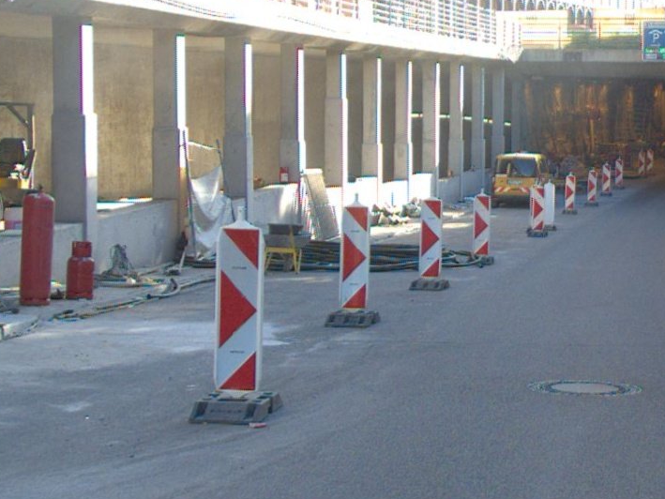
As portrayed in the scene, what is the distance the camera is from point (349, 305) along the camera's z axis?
15.9 meters

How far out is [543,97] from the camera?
69.4 meters

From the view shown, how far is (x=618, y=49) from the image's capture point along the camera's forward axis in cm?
6079

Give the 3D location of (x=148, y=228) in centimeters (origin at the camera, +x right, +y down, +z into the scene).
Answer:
(-265, -31, 2283)

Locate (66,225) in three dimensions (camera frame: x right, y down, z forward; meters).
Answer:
(-3.29, -0.30, 19.75)

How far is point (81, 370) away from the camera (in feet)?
39.5

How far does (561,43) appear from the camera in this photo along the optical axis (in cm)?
6169

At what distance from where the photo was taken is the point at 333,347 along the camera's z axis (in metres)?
13.6

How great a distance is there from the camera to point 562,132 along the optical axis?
74.2 meters

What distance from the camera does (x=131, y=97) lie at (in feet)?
120

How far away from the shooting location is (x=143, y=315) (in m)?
16.3
